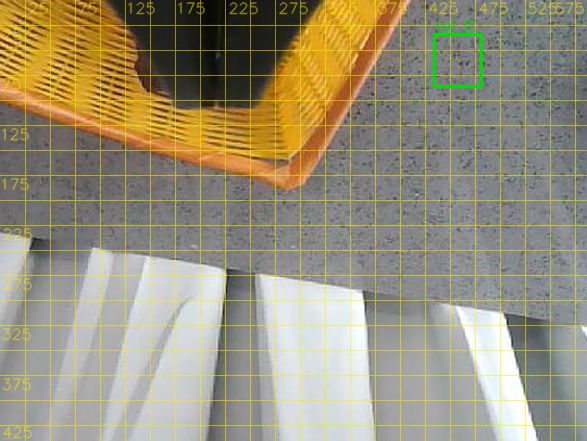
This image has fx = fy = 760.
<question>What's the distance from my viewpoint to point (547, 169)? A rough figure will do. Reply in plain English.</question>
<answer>Point (547, 169) lies at roughly 0.63 m from the camera.</answer>
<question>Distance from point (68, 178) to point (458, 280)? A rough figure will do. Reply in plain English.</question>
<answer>distance from point (458, 280) to point (68, 178) is roughly 0.36 m</answer>
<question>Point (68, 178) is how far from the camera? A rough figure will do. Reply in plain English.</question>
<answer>The z-distance from the camera to point (68, 178) is 0.63 m.</answer>
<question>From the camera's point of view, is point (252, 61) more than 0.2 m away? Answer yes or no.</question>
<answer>No.</answer>
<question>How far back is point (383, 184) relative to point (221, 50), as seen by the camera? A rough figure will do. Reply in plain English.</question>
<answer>In this image, point (383, 184) is behind point (221, 50) by roughly 0.55 m.</answer>
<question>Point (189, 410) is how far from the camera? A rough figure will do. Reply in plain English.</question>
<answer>Point (189, 410) sits 0.56 m from the camera.</answer>
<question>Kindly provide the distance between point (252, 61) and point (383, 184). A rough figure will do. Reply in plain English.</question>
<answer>Measured in 3D, the distance from point (252, 61) to point (383, 184) is 0.55 m.</answer>
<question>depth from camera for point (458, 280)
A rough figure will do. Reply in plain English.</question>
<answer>The camera sees point (458, 280) at a depth of 0.71 m.</answer>
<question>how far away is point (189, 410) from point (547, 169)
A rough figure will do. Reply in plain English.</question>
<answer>The 3D distance between point (547, 169) and point (189, 410) comes to 0.34 m.</answer>
